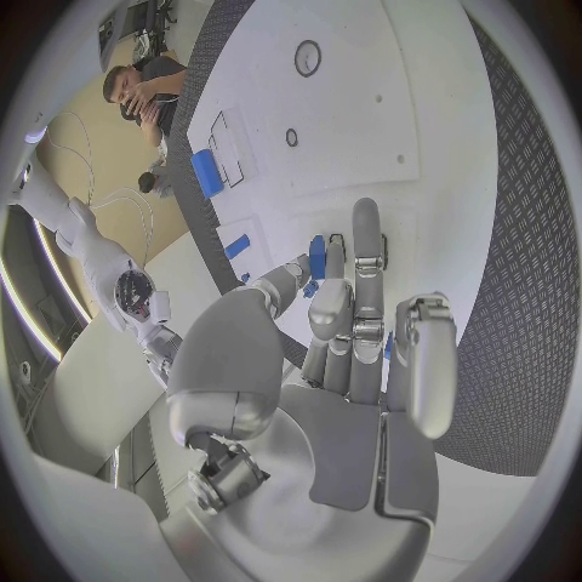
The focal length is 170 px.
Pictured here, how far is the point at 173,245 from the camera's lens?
3.778 ft

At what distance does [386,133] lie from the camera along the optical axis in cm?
6.9

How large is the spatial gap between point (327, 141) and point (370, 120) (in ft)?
0.106

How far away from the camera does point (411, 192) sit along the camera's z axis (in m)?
0.081

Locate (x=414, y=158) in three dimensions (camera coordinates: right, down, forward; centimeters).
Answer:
(6.7, -6.0, 6.5)

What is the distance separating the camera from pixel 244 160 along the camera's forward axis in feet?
0.490

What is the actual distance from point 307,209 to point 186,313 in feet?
4.960

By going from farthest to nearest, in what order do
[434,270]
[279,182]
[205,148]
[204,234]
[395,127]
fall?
1. [204,234]
2. [205,148]
3. [279,182]
4. [434,270]
5. [395,127]

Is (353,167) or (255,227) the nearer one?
(353,167)

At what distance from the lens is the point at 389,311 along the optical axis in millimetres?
135

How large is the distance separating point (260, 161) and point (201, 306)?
148.5 centimetres

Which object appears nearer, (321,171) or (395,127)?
(395,127)

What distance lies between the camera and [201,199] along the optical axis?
0.317 metres

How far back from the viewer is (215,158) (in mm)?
192

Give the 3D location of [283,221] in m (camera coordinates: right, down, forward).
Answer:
(-0.013, -0.063, 0.175)

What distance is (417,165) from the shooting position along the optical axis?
66 mm

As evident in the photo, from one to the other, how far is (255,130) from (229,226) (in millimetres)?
141
